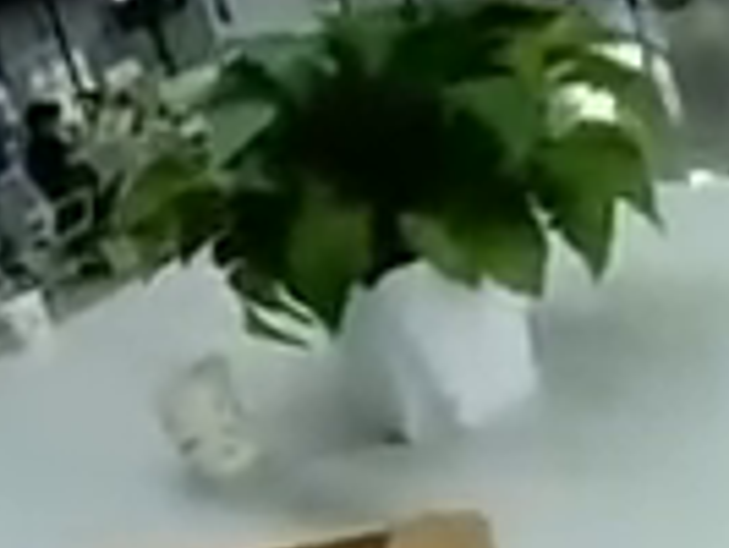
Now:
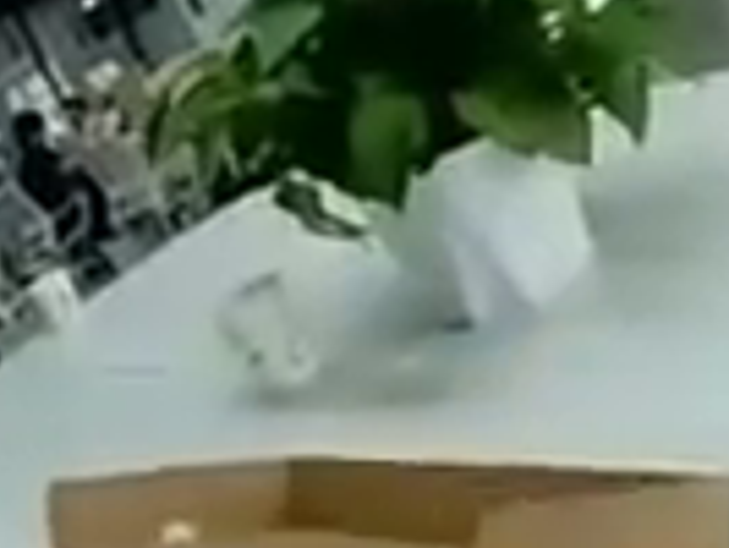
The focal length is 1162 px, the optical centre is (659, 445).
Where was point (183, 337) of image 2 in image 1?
[121, 410]
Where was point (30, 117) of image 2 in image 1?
[45, 105]
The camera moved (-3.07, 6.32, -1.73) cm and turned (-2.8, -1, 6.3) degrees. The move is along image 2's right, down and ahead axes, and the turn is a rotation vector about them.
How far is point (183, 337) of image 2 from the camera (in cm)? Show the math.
In image 1: (121, 410)
Lens distortion: too large to triangulate
Depth by eye ≈ 117.7 cm
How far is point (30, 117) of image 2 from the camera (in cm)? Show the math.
In image 1: (45, 105)
Lens distortion: too large to triangulate
Depth by eye ≈ 511.6 cm
